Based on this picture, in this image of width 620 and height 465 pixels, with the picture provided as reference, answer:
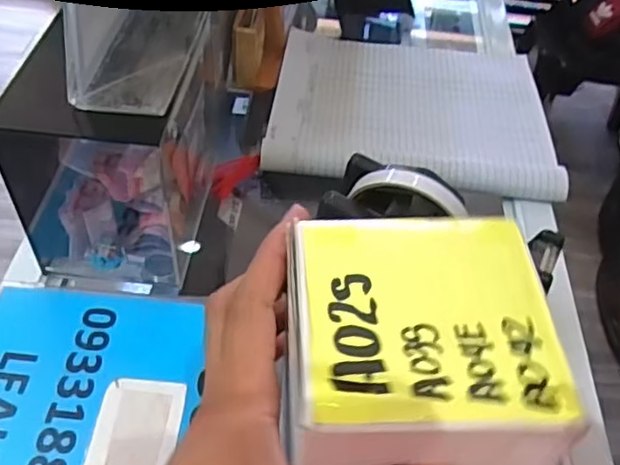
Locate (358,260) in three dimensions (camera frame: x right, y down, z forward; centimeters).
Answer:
(1.8, 1.1, 24.1)

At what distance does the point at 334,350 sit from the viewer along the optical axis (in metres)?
0.215

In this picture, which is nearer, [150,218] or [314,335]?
[314,335]

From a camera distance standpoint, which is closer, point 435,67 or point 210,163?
point 210,163

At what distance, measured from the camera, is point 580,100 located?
2138 mm

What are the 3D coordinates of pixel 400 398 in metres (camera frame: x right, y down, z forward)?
(0.030, 0.054, 0.207)

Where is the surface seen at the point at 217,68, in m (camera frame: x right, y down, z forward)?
(-0.079, -0.139, 0.532)

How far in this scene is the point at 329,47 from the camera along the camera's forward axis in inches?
25.10

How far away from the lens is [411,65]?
631 mm

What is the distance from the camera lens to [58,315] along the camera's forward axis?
421mm

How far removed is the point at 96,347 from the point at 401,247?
249 mm

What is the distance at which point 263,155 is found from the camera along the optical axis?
501mm

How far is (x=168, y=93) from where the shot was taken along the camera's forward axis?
1.197ft

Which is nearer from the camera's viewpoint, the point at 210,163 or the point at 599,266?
the point at 210,163

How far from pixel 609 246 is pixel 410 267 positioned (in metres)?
1.595

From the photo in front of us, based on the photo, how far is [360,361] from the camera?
214 millimetres

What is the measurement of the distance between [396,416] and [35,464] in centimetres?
25.0

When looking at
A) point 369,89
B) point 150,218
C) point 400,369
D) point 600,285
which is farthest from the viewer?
point 600,285

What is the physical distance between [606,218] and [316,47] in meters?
1.341

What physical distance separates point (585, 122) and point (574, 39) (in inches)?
15.57

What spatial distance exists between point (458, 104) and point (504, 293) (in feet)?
1.249

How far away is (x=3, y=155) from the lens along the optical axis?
0.362m

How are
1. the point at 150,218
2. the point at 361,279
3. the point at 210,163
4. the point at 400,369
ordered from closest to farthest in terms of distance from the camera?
1. the point at 400,369
2. the point at 361,279
3. the point at 150,218
4. the point at 210,163
